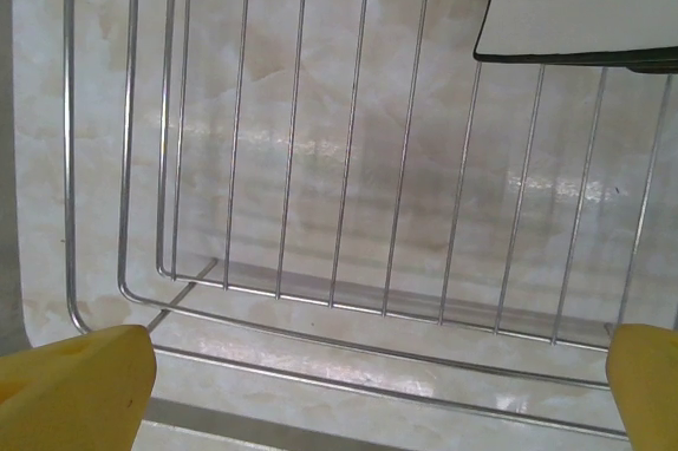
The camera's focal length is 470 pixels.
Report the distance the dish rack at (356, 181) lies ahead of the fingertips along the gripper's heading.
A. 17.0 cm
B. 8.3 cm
A
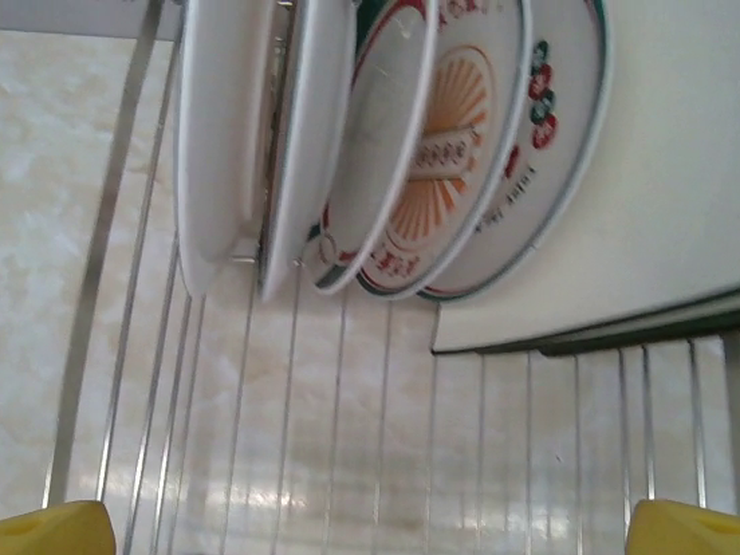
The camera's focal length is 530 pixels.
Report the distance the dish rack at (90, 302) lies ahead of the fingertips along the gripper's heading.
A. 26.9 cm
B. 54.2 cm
A
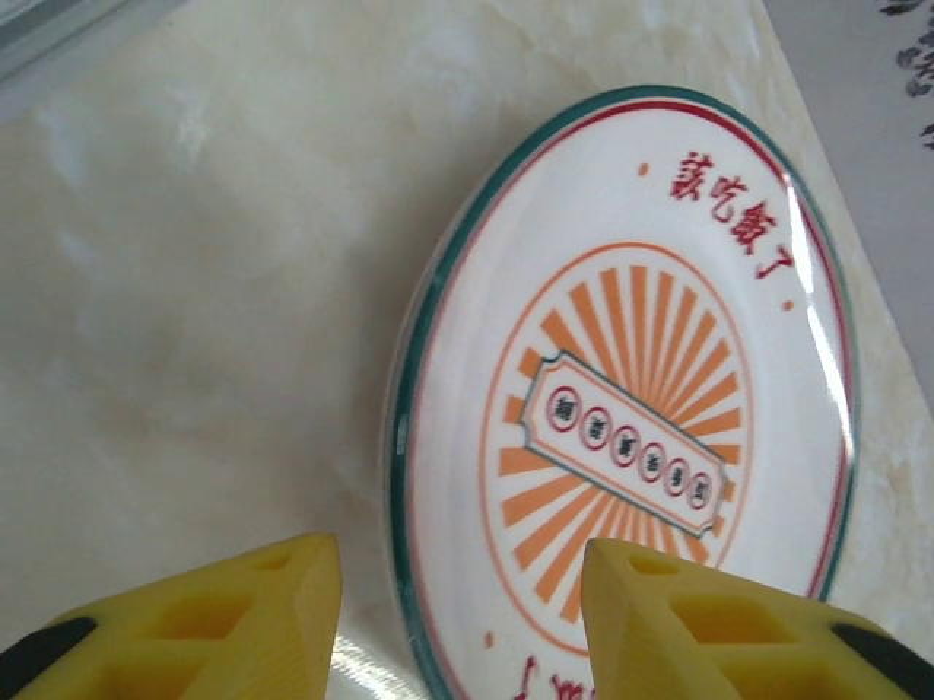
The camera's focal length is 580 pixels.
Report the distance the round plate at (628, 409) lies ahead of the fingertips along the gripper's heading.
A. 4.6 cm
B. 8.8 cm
B
